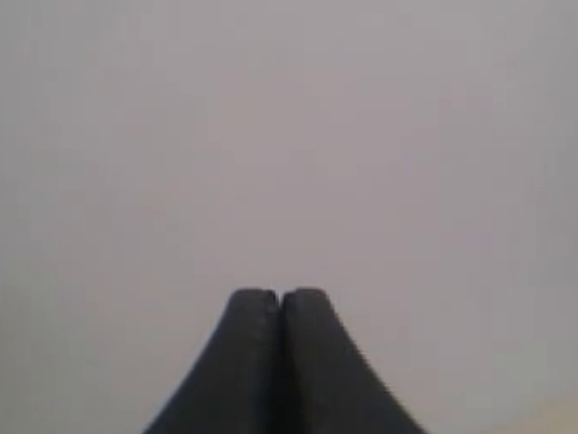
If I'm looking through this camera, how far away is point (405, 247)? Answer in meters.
0.705m
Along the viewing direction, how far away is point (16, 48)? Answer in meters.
0.604m
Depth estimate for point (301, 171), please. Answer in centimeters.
67.2cm
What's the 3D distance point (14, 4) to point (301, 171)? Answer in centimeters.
25.3cm
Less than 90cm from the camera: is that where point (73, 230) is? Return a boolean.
true
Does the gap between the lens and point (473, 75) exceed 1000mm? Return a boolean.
false
